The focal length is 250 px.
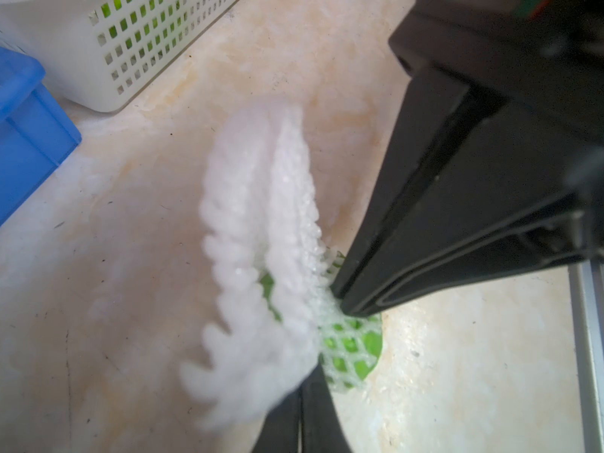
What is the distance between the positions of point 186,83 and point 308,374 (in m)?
0.270

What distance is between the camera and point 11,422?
5.17 inches

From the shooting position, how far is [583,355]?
17.8 centimetres

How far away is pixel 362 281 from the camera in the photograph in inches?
3.68

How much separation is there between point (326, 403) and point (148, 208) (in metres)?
0.180

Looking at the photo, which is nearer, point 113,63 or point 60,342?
point 60,342

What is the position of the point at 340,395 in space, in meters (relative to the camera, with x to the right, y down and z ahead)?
(0.023, 0.094, 0.153)

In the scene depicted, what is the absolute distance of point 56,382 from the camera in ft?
0.460

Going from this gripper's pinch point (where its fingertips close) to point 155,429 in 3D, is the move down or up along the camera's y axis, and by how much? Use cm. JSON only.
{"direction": "down", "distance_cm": 5.2}

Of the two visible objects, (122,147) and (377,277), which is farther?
(122,147)

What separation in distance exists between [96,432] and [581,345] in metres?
0.308

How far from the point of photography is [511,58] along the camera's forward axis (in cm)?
5.7

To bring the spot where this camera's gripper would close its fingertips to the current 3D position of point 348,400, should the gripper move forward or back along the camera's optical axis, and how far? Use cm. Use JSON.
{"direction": "forward", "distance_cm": 5.7}

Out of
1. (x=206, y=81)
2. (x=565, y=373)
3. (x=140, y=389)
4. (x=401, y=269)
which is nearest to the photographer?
(x=401, y=269)

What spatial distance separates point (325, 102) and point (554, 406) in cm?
28.0

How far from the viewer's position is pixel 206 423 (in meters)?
0.140

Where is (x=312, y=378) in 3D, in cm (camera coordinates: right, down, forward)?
(0.3, 4.4, 8.0)

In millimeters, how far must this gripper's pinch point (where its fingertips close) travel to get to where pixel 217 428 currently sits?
83

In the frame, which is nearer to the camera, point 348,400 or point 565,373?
point 348,400

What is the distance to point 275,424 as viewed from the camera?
0.064 metres

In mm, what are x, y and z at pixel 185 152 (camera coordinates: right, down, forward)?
(-99, -59, 215)

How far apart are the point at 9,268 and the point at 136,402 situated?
11.9 centimetres

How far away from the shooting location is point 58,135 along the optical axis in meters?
0.187

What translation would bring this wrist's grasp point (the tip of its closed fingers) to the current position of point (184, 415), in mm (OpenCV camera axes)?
(-64, 48, 45)

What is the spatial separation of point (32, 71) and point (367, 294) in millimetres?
232

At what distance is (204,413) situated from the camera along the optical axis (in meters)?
0.142

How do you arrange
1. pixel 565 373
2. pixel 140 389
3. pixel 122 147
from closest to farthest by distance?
pixel 140 389
pixel 565 373
pixel 122 147
